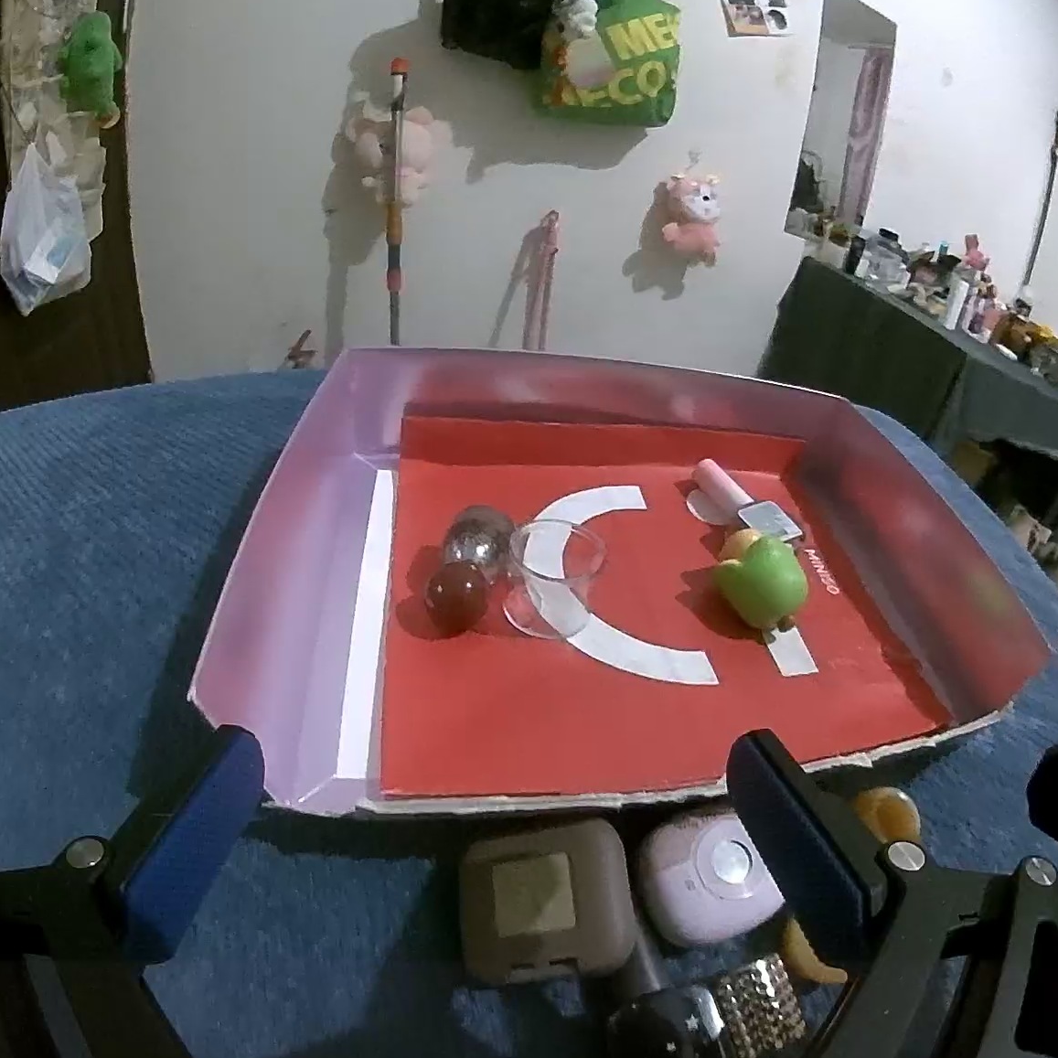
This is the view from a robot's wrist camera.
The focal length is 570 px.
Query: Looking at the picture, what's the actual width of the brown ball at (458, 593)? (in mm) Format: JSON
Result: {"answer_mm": 26}
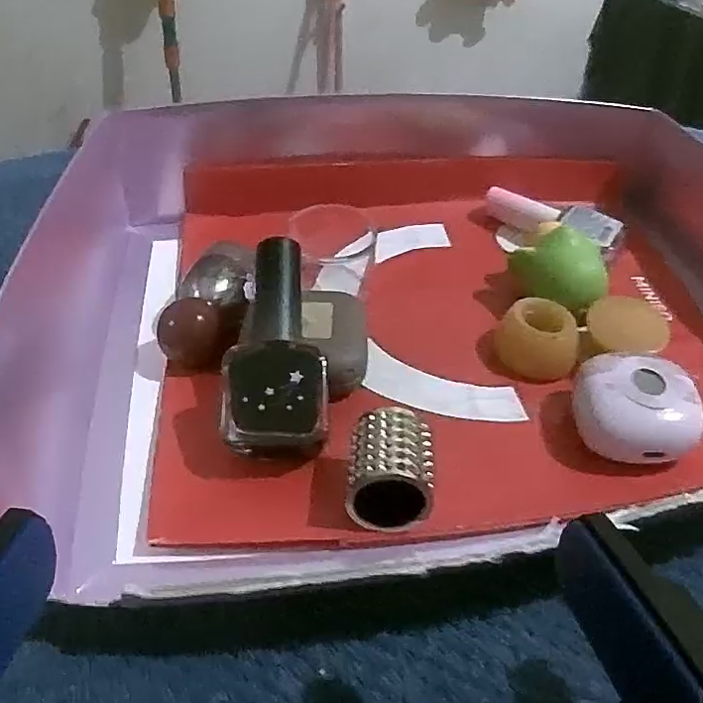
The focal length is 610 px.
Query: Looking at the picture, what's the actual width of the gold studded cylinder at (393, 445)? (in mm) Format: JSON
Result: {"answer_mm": 24}
